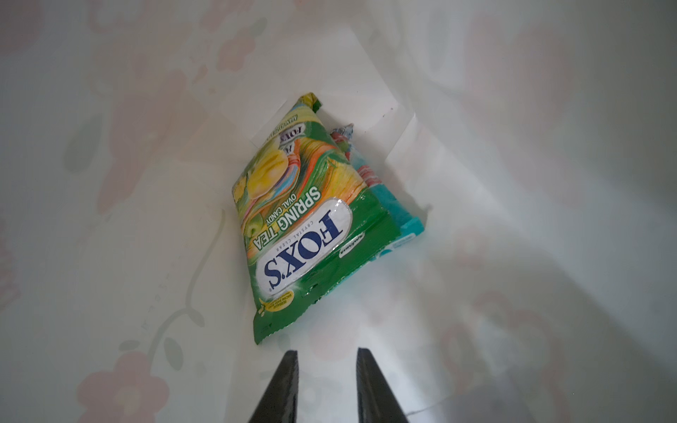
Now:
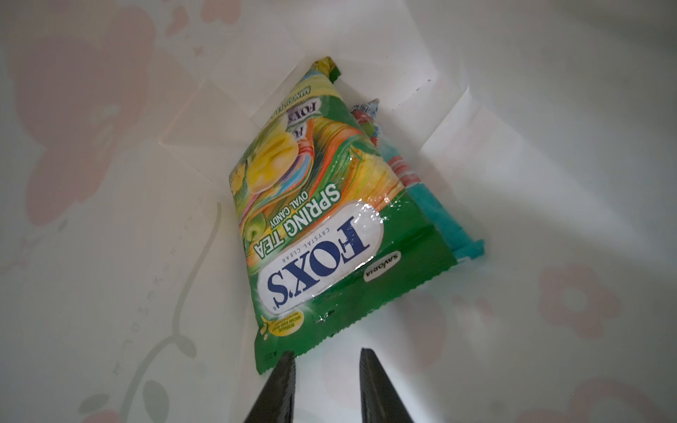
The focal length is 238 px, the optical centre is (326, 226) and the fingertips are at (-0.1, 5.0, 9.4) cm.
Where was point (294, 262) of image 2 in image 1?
[285, 250]
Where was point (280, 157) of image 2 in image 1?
[274, 169]
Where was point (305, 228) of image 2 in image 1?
[294, 222]
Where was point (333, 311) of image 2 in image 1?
[316, 285]
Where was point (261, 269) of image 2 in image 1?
[259, 259]
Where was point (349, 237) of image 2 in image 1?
[328, 226]
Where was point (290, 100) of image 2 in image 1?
[282, 125]
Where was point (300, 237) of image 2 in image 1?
[290, 230]
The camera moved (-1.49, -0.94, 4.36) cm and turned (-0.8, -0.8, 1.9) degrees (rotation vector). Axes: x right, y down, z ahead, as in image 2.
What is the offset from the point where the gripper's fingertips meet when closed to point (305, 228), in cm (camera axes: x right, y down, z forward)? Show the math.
Match in image 1: (294, 222)
Lens distortion: small
Corrected for the turn = (294, 222) rotated by (0.8, 0.8, -1.9) degrees = (297, 220)
Disparity in x = 297 - 305 = -8 px, too small to triangulate
Depth ≈ 14.0 cm
Right of the camera = (x - centre x) × depth / focal length = (305 - 326) × 14.0 / 238 = -1.2 cm
Down from the camera = (y - centre y) × depth / focal length = (228 - 226) × 14.0 / 238 = 0.1 cm
From the fingertips = (right, down, depth) - fingertips = (-1.2, 0.1, 14.0) - (-0.1, 5.0, 9.4) = (-1.1, -4.9, 4.6) cm
Is that point where the fingertips would close? no
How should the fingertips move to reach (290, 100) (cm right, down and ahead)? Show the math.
Match in image 1: (282, 125)
Lens distortion: small, but non-square pixels can throw off triangulation
Depth ≈ 17.2 cm
Right of the camera ≈ -2.6 cm
Down from the camera ≈ -8.6 cm
From the fingertips = (right, down, depth) - fingertips = (-2.6, -8.6, 17.2) - (-0.1, 5.0, 9.4) = (-2.5, -13.6, 7.8) cm
Is that point where the fingertips would close? no
